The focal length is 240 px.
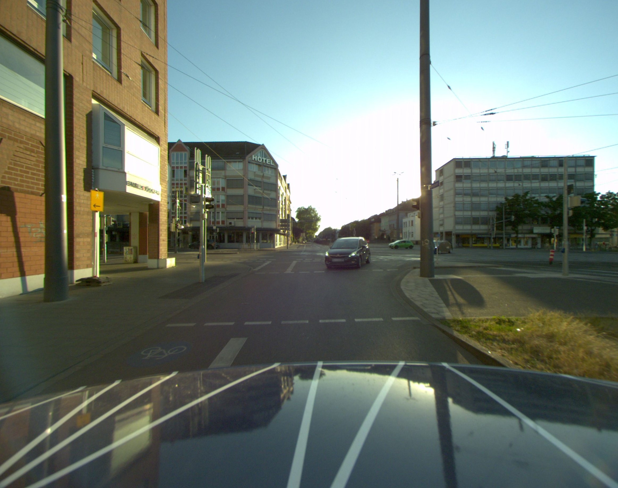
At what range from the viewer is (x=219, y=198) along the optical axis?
44.2 meters

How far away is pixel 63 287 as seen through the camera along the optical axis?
241 inches

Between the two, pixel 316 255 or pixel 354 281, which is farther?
pixel 316 255

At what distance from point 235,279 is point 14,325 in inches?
239

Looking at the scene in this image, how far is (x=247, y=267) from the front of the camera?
14267 mm

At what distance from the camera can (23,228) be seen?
21.8 feet

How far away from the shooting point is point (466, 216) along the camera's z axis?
50.9 metres

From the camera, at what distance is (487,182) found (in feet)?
166

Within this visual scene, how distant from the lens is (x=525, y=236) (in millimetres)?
48522

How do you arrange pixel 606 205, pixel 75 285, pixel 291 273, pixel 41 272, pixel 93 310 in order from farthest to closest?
pixel 606 205
pixel 291 273
pixel 75 285
pixel 41 272
pixel 93 310

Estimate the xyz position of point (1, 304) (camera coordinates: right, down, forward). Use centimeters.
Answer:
(-737, 145, 620)

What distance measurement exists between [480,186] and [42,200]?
208 ft

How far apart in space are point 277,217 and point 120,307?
139ft

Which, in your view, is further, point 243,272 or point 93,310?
point 243,272

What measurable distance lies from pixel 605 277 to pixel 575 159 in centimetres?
6297

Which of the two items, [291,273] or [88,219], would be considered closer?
[88,219]

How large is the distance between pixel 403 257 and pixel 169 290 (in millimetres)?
17283

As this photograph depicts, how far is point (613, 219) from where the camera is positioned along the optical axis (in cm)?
4157

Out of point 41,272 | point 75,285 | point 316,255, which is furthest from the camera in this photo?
point 316,255

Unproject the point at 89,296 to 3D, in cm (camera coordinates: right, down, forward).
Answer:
(-612, 147, 709)

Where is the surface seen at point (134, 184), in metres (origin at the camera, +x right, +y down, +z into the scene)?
(-6.85, -2.34, 9.82)

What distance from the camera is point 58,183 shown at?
5945 millimetres

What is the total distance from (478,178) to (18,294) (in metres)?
64.4
